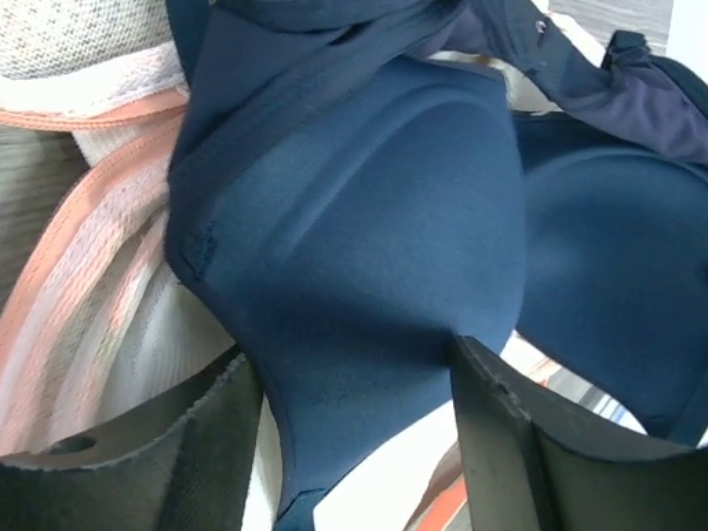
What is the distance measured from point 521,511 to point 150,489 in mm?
56

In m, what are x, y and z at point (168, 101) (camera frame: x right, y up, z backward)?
(-0.040, 0.036, -0.119)

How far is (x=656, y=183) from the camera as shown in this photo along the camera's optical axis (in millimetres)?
219

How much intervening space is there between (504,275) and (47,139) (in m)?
0.127

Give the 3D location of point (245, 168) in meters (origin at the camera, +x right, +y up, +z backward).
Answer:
(-0.022, 0.020, -0.112)

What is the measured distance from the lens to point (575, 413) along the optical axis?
0.288ft

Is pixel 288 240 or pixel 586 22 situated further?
pixel 586 22

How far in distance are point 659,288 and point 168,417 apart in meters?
0.222

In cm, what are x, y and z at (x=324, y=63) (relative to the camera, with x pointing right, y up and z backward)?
(-0.6, 4.4, -11.9)

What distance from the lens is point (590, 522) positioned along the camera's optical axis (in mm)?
59

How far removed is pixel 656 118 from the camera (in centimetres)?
20.4

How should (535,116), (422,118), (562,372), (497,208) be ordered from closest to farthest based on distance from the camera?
(422,118), (497,208), (535,116), (562,372)

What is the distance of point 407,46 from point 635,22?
33.1 cm

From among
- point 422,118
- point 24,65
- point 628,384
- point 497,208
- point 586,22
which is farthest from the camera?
point 586,22

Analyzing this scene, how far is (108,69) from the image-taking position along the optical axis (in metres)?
0.109

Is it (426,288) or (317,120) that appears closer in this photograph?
(317,120)

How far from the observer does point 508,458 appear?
9.0 cm

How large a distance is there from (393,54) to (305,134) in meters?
0.032

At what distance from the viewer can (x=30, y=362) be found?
0.111 meters

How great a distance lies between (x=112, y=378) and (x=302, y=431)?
46 millimetres

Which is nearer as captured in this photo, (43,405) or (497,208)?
(43,405)

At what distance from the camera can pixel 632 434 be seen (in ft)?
0.254

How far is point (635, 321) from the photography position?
24.0cm
